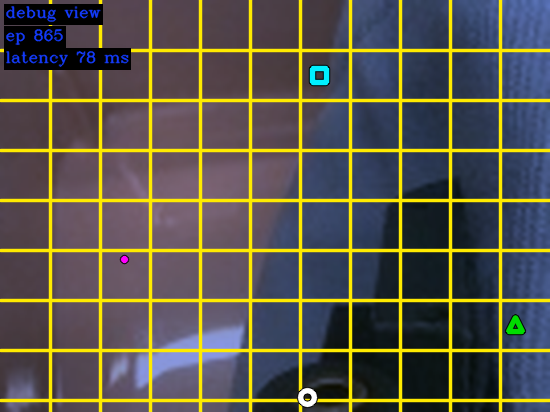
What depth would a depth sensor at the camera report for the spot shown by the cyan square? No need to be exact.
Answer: Approx. 0.26 m
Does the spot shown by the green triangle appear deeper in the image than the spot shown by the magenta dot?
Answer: No
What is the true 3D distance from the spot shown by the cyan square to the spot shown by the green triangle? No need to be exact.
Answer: Approx. 0.18 m
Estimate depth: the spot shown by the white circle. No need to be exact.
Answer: Approx. 0.07 m
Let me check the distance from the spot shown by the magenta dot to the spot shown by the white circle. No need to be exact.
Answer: Approx. 0.18 m
